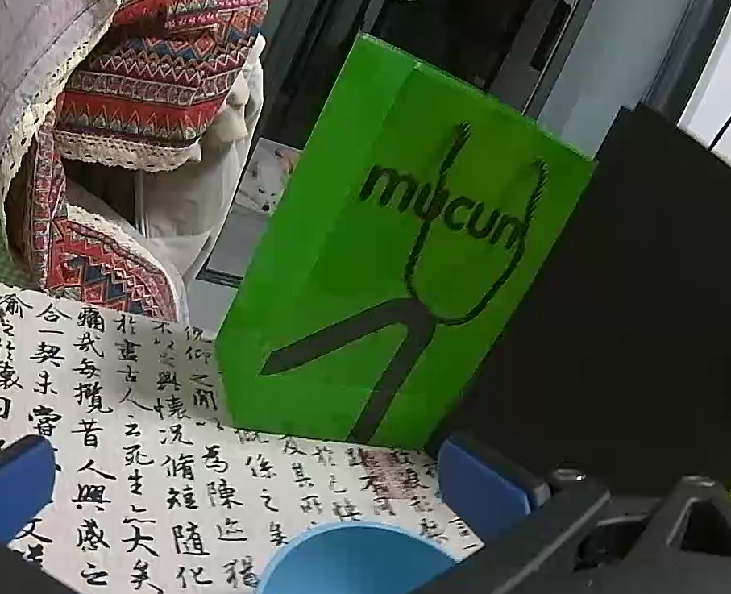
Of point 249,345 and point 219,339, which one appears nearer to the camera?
point 249,345

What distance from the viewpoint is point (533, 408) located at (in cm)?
47.6

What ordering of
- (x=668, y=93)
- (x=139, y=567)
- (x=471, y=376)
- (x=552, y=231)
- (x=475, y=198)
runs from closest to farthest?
(x=139, y=567) < (x=475, y=198) < (x=552, y=231) < (x=471, y=376) < (x=668, y=93)

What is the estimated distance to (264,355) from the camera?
408 mm

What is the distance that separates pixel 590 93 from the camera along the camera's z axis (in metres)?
2.277

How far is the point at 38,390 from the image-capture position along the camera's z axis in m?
0.357

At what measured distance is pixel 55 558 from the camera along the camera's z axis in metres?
0.267

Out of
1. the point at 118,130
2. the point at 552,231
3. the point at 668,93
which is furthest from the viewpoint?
the point at 668,93

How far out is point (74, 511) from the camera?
0.299 meters

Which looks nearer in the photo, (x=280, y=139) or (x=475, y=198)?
(x=475, y=198)

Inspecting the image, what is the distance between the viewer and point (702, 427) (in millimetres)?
439

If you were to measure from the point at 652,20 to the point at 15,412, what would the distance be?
105.57 inches

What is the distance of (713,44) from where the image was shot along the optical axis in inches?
88.23

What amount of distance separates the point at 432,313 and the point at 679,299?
0.648 feet

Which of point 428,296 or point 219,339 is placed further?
point 219,339

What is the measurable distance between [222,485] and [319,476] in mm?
81

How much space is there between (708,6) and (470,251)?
8.693 feet

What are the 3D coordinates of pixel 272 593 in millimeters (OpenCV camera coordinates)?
(-40, 142, 262)

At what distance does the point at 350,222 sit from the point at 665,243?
0.795 feet

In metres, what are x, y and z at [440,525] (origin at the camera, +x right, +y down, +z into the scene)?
(0.064, 0.176, 0.448)

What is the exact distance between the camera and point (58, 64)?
64.5 cm

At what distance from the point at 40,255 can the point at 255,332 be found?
0.358 meters

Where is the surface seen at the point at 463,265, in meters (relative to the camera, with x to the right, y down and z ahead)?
(0.067, -0.021, 0.412)
